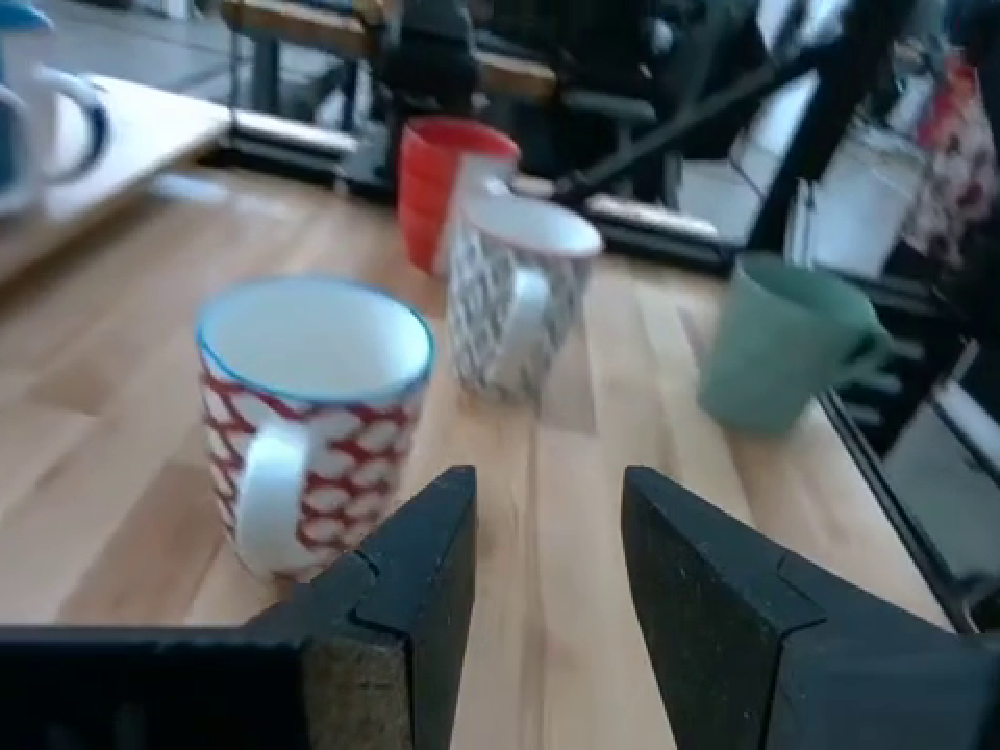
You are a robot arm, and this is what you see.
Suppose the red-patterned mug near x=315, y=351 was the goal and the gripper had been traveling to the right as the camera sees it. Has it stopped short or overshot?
overshot
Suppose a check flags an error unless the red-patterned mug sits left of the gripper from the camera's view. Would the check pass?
yes
